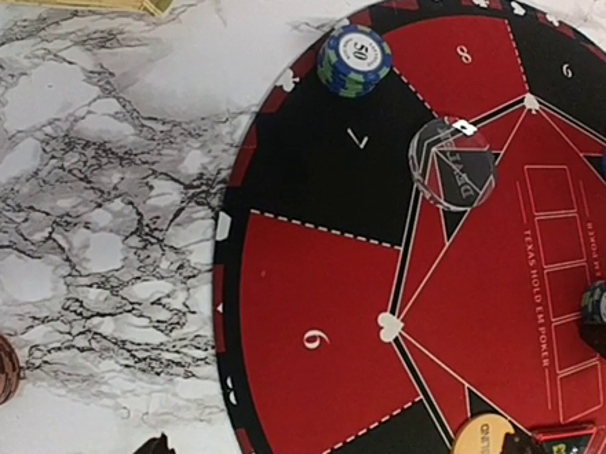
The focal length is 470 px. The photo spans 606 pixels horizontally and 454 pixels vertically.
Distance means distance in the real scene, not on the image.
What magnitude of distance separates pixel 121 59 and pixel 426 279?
0.221 meters

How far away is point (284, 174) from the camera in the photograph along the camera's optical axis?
255 mm

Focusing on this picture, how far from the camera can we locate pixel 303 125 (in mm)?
264

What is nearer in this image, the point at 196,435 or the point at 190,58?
the point at 196,435

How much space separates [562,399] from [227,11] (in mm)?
341

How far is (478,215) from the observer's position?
0.923 feet

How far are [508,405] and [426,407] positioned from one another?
2.42 inches

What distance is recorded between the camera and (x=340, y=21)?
28.6 cm

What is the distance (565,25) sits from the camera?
349 millimetres

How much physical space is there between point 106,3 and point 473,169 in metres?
0.242

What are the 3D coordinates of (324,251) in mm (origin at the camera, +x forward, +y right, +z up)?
(252, 12, -13)

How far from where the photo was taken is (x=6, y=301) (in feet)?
0.681

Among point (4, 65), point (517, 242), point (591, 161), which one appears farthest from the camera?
point (591, 161)

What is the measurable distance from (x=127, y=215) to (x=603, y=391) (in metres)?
0.344

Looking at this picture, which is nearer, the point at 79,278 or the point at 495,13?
the point at 79,278

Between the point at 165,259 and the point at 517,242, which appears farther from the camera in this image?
the point at 517,242

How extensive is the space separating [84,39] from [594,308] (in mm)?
377

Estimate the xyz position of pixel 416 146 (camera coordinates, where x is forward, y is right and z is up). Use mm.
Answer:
(274, 69, 49)

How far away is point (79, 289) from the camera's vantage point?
0.719 ft

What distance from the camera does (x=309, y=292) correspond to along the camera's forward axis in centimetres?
24.6

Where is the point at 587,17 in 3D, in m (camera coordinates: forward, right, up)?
(0.367, 0.278, 0.209)

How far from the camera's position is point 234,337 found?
231 millimetres

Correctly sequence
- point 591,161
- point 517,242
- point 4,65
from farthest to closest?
1. point 591,161
2. point 517,242
3. point 4,65
